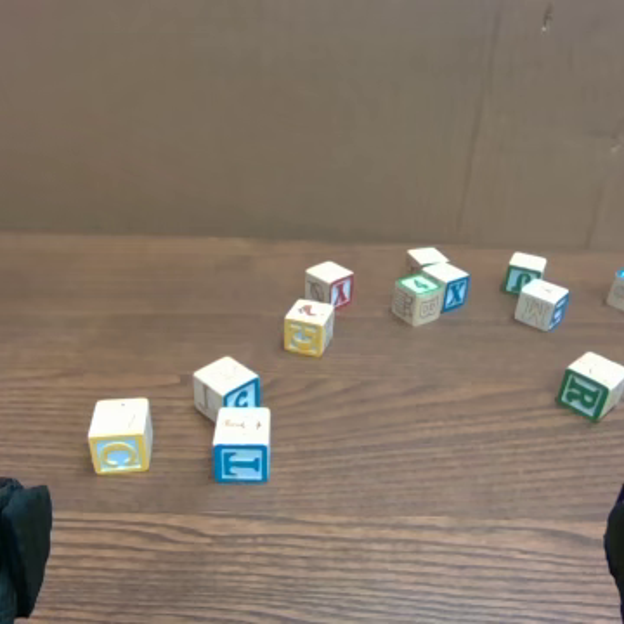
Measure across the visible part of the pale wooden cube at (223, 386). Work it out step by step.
True span: about 4.3 cm
Edges: (194, 396), (257, 376)
Span in the image = sqrt((257 - 194)^2 + (396 - 376)^2) = 66 px
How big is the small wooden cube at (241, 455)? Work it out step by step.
True span: about 4.0 cm
Edges: (241, 409), (241, 482)
Span in the image = 482 - 409 = 73 px
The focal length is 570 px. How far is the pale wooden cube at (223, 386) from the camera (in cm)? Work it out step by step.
Depth = focal length * true span / span in the image = 570 * 4.3 / 66 = 37.1 cm
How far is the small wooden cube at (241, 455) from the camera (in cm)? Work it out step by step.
Depth = focal length * true span / span in the image = 570 * 4.0 / 73 = 31.2 cm
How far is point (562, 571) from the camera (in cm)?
27.5
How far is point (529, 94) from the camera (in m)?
0.546
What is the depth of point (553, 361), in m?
0.432
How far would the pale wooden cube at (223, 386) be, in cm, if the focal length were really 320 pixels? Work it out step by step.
Depth = focal length * true span / span in the image = 320 * 4.3 / 66 = 20.8 cm
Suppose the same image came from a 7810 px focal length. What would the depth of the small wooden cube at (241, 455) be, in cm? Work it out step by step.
Depth = focal length * true span / span in the image = 7810 * 4.0 / 73 = 427.9 cm
